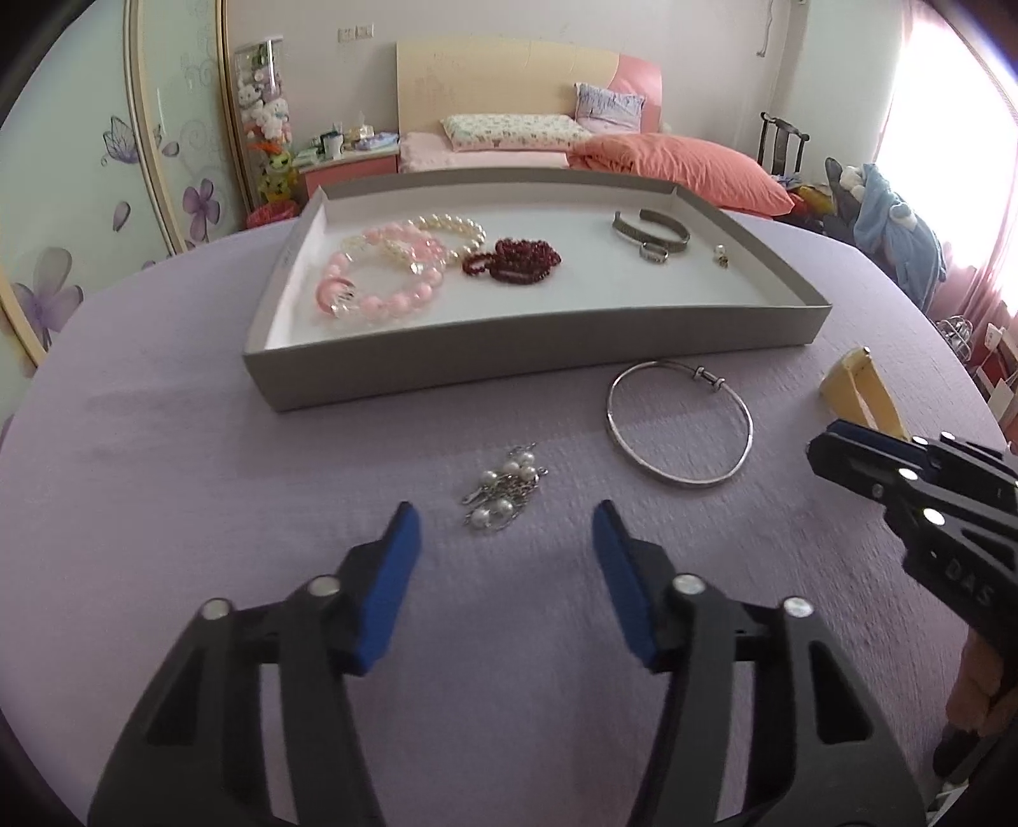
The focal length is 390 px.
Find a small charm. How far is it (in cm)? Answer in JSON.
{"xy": [496, 504], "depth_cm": 13.0}
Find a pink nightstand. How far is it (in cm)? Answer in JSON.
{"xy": [351, 165], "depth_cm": 138.9}
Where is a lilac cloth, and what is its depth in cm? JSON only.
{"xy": [525, 684], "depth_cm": 9.5}
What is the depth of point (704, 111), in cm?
175.2
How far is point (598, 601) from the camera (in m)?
0.113
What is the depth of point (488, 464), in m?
0.142
